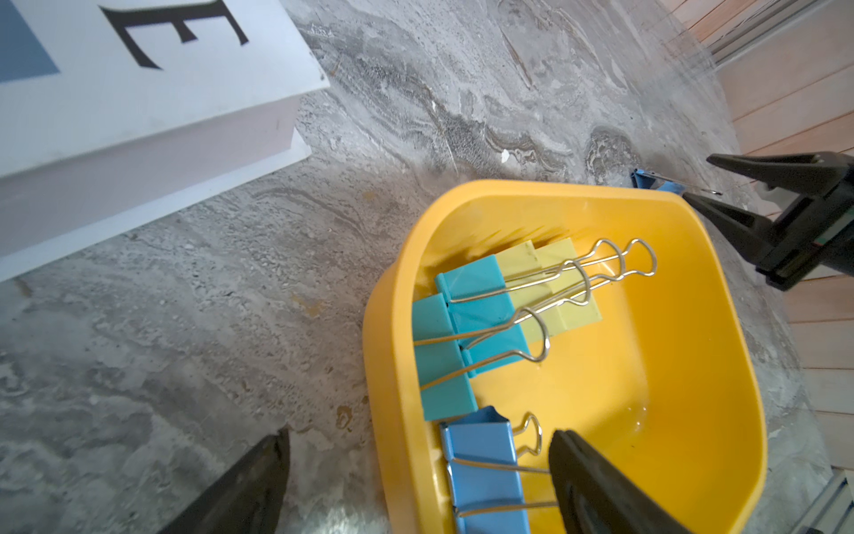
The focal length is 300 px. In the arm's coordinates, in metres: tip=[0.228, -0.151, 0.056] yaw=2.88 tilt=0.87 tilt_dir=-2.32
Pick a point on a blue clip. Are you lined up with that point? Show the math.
Blue clip: at (481, 451)
Spot straight below the gripper: (374, 416)
Offset right in the image: about 0.039 m
Offset up in the image: about -0.013 m
Image right, in the arm's axes = (cos(yaw), sin(yaw)) = (cos(2.88), sin(2.88)) = (-0.966, 0.259)
Image up, in the arm's axes = (-sin(yaw), cos(yaw)) = (-0.259, -0.966)
Move = offset right * image right + offset up * image up = 0.039 * (-0.966, 0.259) + (-0.013) * (-0.259, -0.966) = (-0.034, 0.023) m
Target = tip + move = (0.228, -0.151) + (-0.034, 0.023) = (0.194, -0.128) m
Length of the move = sqrt((-0.034)^2 + 0.023^2) = 0.041 m
Lined up (within 0.02 m)? 0.041 >= 0.02, so no
